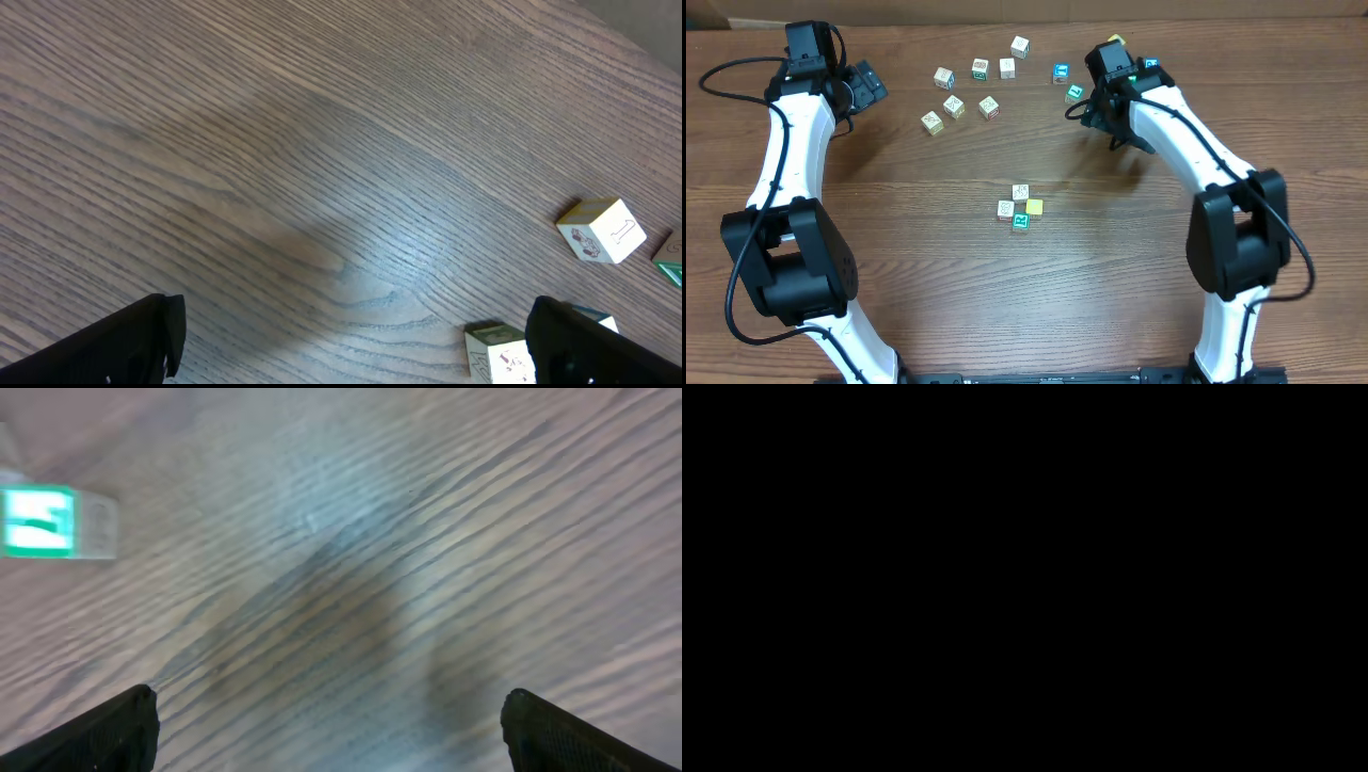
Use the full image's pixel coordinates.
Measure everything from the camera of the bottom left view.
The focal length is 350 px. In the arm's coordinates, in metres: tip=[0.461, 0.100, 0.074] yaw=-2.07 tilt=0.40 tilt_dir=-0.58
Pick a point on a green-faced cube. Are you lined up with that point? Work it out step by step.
Green-faced cube: at (45, 523)
Spot straight below the gripper: (333, 643)
Gap right in the image ≈ -0.118 m
Gap up in the image ≈ 0.055 m
Image right, in the arm's axes = (cos(yaw), sin(yaw)) = (cos(-2.07), sin(-2.07)) = (-0.479, -0.878)
Image up, in the arm's axes = (-sin(yaw), cos(yaw)) = (0.878, -0.479)
Move = gap right × image right + gap up × image up = -0.118 × (-0.479, -0.878) + 0.055 × (0.878, -0.479) = (0.105, 0.077) m
Goal = tip + move = (0.461, 0.100) + (0.105, 0.077) = (0.566, 0.177) m
Distance to move = √(0.105² + 0.077²) = 0.130 m
Lined up (within 0.02 m)? 0.130 ≥ 0.02, so no
